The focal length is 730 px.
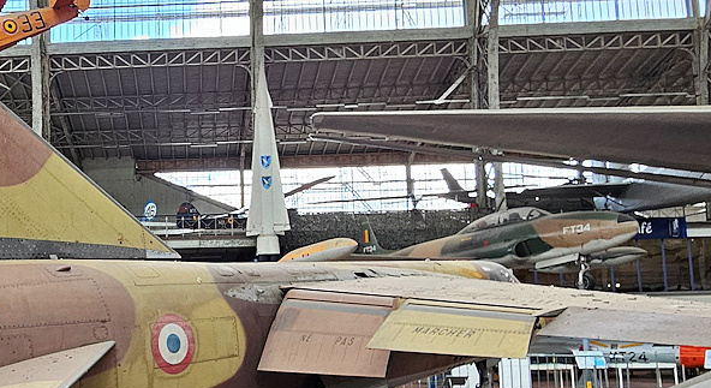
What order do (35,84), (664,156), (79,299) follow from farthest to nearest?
(35,84) → (664,156) → (79,299)

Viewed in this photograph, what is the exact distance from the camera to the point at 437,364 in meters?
7.20

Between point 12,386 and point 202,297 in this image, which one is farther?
point 202,297

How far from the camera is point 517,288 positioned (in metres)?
6.61

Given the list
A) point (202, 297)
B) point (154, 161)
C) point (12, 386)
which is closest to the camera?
point (12, 386)

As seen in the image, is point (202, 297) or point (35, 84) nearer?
point (202, 297)

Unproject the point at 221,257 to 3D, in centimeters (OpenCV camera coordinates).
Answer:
(-556, 262, 2996)

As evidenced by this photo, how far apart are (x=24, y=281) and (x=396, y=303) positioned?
2.86m

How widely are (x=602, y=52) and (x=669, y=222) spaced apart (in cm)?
730

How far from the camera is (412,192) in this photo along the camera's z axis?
3876 centimetres

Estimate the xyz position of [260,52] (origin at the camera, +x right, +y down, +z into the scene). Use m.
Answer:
(-3.38, -4.88, 25.79)

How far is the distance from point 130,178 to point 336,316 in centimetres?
3165

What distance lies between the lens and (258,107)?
2330 centimetres

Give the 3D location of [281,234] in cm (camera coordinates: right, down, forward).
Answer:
(-275, 150, 2697)

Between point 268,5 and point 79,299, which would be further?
point 268,5

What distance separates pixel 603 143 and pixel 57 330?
7.47 m

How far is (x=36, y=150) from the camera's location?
5910 mm

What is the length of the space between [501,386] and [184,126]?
63.8ft

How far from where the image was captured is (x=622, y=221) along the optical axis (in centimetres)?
2045

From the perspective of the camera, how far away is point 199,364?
5393 mm

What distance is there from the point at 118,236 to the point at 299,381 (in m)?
2.07

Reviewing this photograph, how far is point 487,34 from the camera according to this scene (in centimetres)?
2747

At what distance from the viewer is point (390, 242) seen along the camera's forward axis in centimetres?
2869
